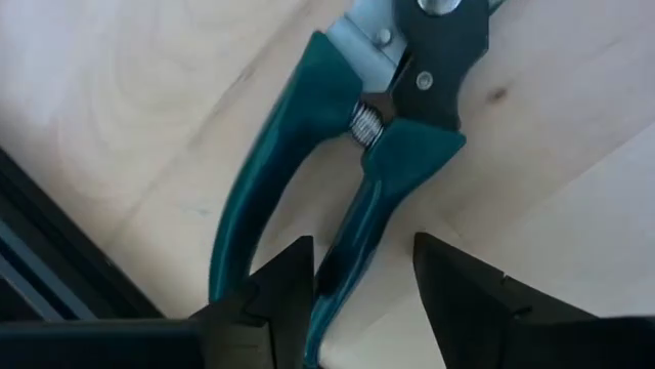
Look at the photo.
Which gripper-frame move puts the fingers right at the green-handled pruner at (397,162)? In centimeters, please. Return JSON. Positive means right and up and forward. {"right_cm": 0.8, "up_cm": 3.1, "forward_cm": -1.0}
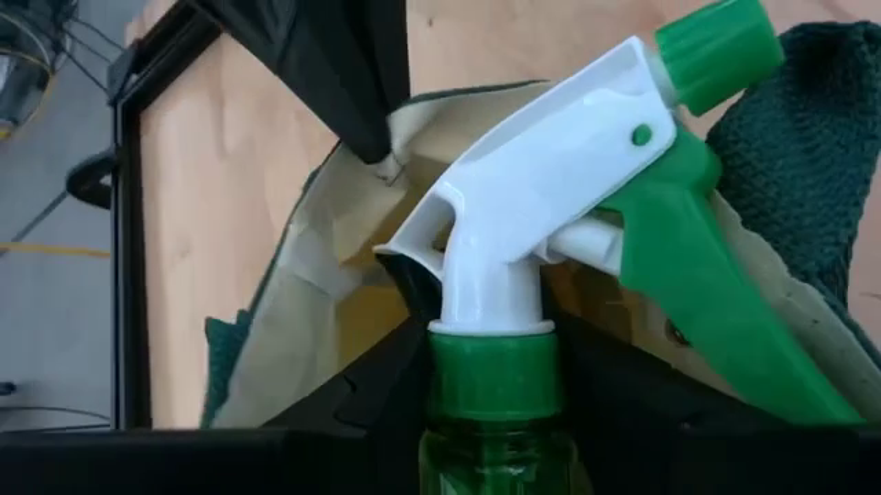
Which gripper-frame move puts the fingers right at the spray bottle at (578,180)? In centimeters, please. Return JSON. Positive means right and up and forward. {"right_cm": 1.6, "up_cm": 3.9, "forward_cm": -1.2}
